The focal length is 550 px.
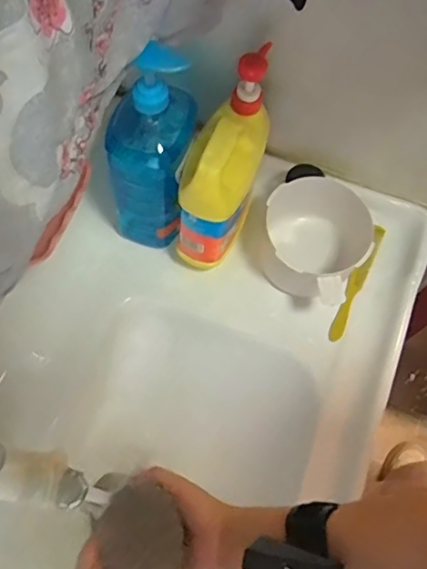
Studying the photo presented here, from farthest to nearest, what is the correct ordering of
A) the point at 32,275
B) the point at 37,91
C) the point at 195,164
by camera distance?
1. the point at 32,275
2. the point at 195,164
3. the point at 37,91

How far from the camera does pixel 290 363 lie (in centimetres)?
71.2

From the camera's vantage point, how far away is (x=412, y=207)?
2.427 ft

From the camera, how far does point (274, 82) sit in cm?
72.3

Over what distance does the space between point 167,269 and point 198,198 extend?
171mm

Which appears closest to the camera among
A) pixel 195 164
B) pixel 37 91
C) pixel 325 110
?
pixel 37 91

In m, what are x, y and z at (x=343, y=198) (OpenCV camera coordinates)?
(0.159, -0.106, 0.681)

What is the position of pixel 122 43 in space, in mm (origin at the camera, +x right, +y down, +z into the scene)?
(-70, -185, 416)

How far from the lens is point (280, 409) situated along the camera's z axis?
70.7 centimetres

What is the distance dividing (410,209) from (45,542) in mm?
620

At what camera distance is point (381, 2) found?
0.548m

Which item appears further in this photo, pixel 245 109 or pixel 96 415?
pixel 96 415

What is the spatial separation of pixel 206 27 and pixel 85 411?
0.468 m

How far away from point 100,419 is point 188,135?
0.368 meters

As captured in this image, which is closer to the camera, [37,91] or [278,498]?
[37,91]

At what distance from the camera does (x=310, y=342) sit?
713mm

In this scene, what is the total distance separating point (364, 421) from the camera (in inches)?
27.57

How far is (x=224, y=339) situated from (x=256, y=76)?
0.325m

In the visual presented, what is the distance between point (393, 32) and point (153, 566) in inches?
22.86

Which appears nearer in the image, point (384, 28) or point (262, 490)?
point (384, 28)

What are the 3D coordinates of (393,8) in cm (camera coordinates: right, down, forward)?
(18.0, -27.6, 55.4)

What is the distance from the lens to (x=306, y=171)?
707mm

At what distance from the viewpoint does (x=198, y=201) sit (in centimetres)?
56.8
